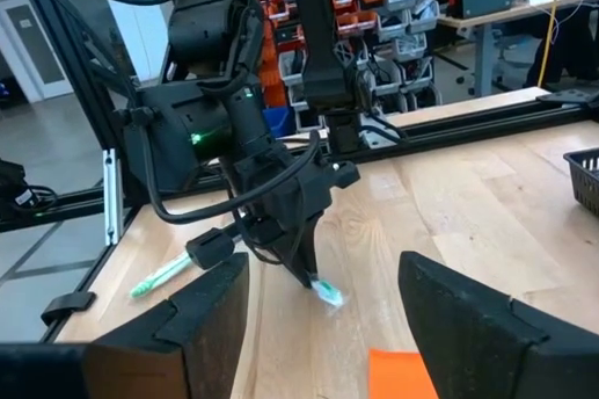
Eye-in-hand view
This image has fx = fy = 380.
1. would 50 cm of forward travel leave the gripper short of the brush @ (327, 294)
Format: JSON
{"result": false}
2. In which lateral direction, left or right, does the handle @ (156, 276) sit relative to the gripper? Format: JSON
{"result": "left"}
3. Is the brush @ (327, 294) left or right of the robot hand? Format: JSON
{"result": "right"}
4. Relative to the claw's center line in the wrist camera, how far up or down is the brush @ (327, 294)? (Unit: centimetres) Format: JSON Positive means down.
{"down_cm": 16}
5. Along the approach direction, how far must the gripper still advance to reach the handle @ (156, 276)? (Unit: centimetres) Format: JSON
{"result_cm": 29}
